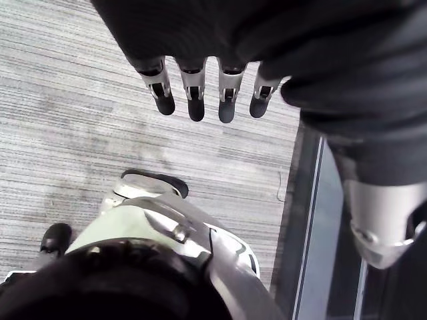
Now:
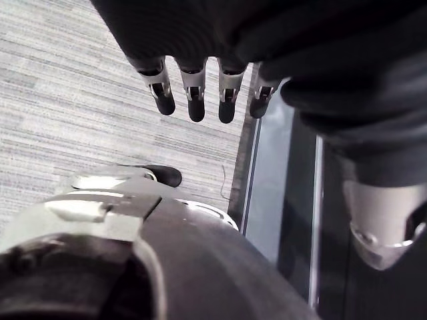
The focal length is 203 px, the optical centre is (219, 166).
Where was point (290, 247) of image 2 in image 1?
[346, 247]
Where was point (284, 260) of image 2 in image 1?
[340, 258]
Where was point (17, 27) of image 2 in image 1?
[85, 48]
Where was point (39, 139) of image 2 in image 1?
[124, 159]
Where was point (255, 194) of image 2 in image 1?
[318, 204]
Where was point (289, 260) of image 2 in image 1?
[344, 258]
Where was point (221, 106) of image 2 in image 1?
on the gripper
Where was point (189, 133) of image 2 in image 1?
[249, 142]
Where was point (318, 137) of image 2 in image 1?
hidden
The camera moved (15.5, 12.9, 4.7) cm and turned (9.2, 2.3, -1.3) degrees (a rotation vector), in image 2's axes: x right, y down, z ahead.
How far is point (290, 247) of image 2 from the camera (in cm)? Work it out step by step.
In image 1: (346, 247)
Lens distortion: small
Without the rotation = (346, 247) rotated by (-9.2, -2.3, 1.3) degrees = (342, 288)
Parallax in x = 342 - 290 = 52 px
Pixels from centre = 342 - 219 = 123 px
Depth = (focal length · move right - pixels from centre · move ahead) / parallax = (203 · 15.5 - 123 · 4.7) / 52 = (3146.5 - 578.1) / 52 = 2568.4 / 52 = 49.4 cm
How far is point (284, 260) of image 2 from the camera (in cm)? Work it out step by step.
In image 1: (340, 258)
Lens distortion: small
Without the rotation = (340, 258) rotated by (-9.2, -2.3, 1.3) degrees = (337, 301)
Parallax in x = 337 - 284 = 53 px
Pixels from centre = 337 - 219 = 118 px
Depth = (focal length · move right - pixels from centre · move ahead) / parallax = (203 · 15.5 - 118 · 4.7) / 53 = (3146.5 - 554.6) / 53 = 2591.9 / 53 = 48.9 cm
